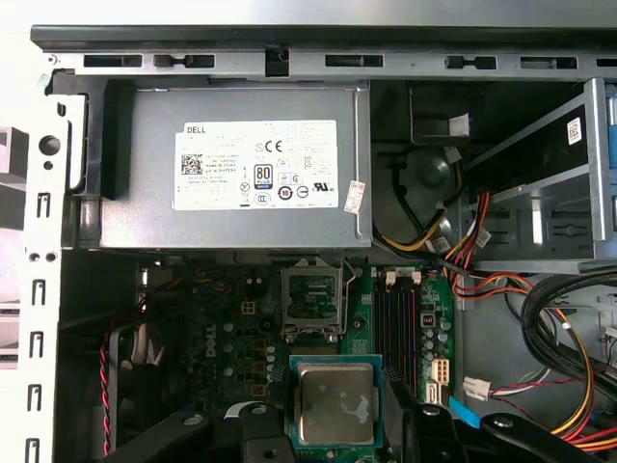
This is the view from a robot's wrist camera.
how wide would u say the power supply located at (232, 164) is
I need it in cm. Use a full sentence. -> For the power supply located at (232, 164), the width is 7.9 cm.
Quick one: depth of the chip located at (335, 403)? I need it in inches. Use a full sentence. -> The chip located at (335, 403) lies at roughly 5.9 in from the camera.
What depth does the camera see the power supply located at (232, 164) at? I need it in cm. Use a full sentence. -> The estimated depth of the power supply located at (232, 164) from the camera is 18.2 cm.
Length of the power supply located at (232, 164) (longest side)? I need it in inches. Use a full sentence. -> In real life, the power supply located at (232, 164) is about 4.8 in long.
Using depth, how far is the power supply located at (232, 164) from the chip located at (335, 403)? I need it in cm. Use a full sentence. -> The distance separating the power supply located at (232, 164) and the chip located at (335, 403) is roughly 11.5 cm.
